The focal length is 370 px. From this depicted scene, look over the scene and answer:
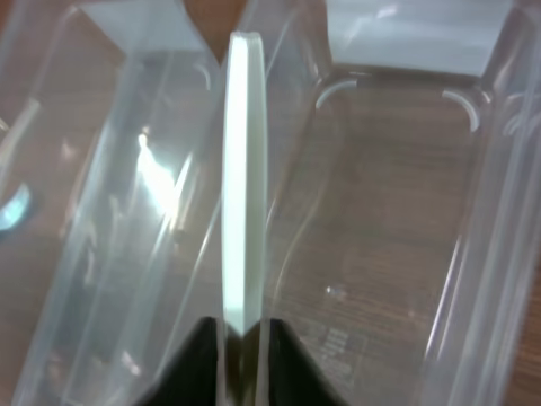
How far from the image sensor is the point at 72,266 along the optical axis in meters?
0.295

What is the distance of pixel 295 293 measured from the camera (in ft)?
0.765

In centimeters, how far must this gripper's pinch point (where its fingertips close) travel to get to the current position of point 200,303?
16.6

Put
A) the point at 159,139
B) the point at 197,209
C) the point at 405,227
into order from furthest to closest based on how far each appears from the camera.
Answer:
1. the point at 159,139
2. the point at 197,209
3. the point at 405,227

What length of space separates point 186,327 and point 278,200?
10.9 cm

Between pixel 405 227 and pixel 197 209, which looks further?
pixel 197 209

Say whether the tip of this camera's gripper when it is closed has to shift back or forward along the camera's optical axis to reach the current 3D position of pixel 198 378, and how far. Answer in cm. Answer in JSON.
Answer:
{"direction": "back", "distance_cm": 3.2}

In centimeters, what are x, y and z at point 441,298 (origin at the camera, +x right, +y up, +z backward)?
(9.3, -5.2, -20.8)

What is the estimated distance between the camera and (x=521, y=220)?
0.676ft

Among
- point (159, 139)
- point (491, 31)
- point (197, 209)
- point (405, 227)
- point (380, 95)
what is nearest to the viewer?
point (491, 31)

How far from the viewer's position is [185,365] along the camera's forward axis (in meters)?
0.066

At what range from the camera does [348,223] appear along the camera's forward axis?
0.234 metres

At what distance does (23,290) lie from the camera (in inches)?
12.02

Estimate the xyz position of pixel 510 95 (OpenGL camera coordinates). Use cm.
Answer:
(14.0, 6.3, -22.3)

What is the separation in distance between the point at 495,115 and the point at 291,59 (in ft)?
0.449

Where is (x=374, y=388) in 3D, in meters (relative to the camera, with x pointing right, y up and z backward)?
(0.058, -0.103, -0.207)

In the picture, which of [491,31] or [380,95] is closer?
[491,31]

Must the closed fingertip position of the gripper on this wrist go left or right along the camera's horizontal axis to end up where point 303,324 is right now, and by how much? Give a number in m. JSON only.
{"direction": "right", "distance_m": 0.028}

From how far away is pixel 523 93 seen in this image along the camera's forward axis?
0.221 m

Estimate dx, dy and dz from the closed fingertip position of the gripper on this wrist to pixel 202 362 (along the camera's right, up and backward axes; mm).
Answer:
(-5, 5, 27)

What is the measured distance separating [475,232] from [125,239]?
0.241m

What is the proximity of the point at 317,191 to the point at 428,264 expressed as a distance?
0.259ft

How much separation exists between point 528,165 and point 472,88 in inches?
2.17

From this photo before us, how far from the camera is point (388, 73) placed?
0.243m

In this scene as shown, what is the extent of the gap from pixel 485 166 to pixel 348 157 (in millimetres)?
77

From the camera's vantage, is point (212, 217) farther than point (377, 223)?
Yes

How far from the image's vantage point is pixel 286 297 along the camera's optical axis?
0.234m
